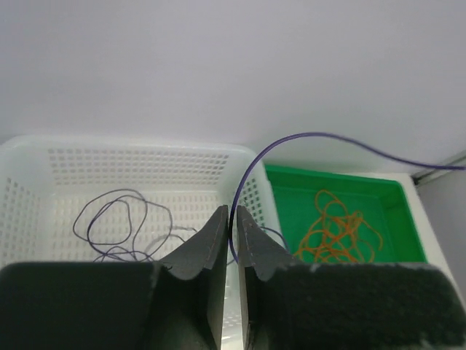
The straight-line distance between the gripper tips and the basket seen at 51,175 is 13.9 in.
